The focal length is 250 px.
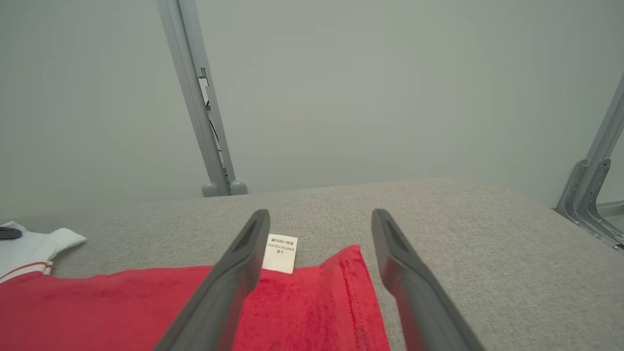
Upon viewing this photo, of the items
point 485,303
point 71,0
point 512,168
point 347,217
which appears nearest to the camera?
point 485,303

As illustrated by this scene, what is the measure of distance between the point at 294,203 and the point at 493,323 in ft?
0.70

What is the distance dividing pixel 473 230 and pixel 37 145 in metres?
0.86

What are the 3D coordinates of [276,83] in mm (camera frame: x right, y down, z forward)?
(-74, -194, 551)

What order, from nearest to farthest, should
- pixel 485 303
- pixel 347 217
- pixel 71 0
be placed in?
pixel 485 303, pixel 347 217, pixel 71 0

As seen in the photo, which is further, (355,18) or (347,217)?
(355,18)

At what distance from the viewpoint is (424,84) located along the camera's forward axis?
0.56 m

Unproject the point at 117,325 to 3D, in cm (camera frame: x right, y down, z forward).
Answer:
(-12.5, 9.6, 15.3)

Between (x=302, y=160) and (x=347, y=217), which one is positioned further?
(x=302, y=160)

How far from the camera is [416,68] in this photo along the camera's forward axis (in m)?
0.55

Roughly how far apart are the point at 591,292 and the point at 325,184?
0.52 metres

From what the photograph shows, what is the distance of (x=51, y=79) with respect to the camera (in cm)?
51.8

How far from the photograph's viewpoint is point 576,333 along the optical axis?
0.458ft

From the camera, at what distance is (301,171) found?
0.64 metres

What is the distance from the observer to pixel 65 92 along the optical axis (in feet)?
1.74

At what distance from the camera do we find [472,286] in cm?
17.5

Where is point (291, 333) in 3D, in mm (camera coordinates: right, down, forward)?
(-12, 93, 143)

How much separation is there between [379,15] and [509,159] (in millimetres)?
483

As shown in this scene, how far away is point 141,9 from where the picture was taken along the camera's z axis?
0.48 meters

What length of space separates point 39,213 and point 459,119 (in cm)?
108.4

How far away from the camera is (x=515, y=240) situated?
0.716 feet

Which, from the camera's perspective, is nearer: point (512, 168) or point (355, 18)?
point (355, 18)

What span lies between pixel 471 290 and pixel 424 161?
1.669 ft
